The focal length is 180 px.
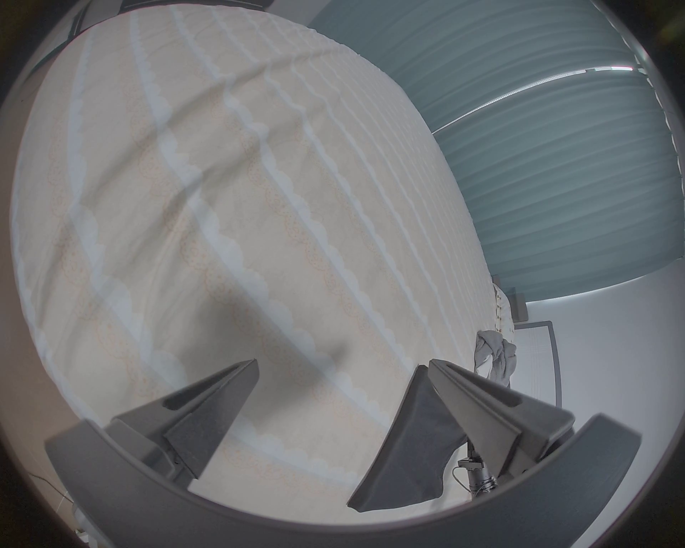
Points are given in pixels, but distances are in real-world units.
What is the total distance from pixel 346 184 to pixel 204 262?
0.175 m

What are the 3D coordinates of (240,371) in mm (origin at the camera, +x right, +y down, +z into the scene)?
(-46, 45, 73)

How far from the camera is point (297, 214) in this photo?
0.157m

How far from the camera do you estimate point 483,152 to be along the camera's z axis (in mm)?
965

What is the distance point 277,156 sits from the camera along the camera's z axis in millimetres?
151

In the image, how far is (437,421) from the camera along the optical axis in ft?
0.769

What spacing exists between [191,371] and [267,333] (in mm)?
55

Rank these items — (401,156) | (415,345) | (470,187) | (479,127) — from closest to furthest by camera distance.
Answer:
(415,345) < (401,156) < (479,127) < (470,187)

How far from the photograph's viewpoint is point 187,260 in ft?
0.311

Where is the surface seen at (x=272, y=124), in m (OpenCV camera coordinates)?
(-0.070, -0.152, 0.150)

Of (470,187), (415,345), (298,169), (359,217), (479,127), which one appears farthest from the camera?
(470,187)

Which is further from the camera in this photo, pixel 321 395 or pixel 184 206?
pixel 321 395

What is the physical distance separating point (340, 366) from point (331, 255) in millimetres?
103

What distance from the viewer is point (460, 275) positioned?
18.89 inches

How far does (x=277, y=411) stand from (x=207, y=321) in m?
0.080

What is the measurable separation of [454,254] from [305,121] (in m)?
0.487

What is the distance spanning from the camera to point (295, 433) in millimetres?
113

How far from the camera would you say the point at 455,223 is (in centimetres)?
58.8

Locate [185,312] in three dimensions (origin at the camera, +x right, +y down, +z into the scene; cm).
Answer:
(-9.3, 2.3, 8.9)

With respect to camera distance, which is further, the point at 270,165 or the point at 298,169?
the point at 298,169

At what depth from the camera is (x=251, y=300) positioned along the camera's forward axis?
0.119 m

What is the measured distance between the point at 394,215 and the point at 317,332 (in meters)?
0.211

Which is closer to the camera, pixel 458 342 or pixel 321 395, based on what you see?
pixel 321 395
